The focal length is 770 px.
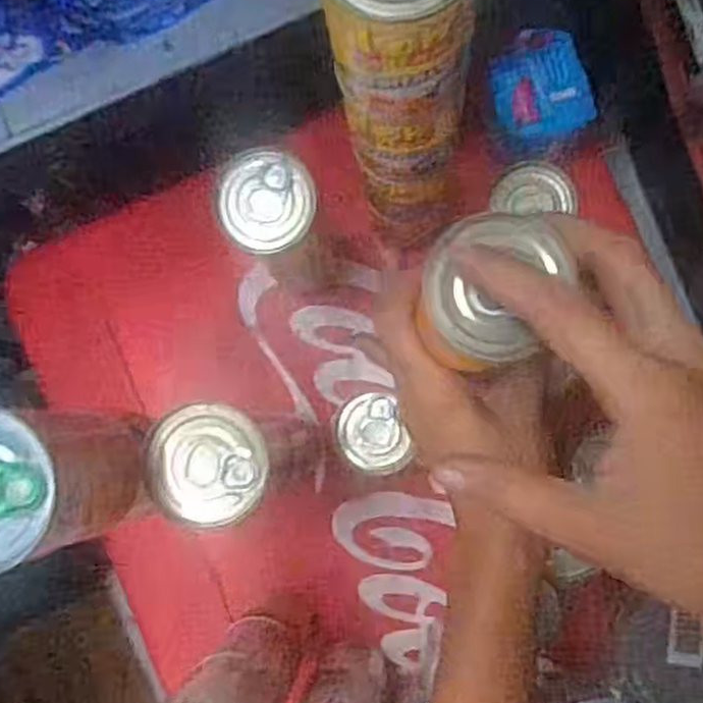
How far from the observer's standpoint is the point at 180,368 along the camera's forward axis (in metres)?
0.586

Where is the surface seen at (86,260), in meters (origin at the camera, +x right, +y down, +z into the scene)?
(-0.196, -0.064, 0.567)

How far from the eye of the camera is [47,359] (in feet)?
1.835

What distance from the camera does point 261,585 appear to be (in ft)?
1.800

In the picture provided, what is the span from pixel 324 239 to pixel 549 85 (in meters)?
0.176

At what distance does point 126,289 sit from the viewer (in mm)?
578

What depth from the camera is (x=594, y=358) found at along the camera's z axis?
0.794ft

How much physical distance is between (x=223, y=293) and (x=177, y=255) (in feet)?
0.147

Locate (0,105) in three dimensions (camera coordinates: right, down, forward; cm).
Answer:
(-22.7, -15.5, 50.3)

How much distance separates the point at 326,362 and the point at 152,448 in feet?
0.850

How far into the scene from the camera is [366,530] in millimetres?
539

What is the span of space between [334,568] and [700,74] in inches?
17.40

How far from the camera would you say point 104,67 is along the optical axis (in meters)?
0.507

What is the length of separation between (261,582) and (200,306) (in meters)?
0.215

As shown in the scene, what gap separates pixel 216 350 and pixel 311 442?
0.350 ft

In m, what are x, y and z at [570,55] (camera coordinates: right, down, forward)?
(0.136, -0.183, 0.502)

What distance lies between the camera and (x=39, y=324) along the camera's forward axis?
0.556 metres

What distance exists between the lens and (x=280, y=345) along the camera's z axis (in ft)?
1.836
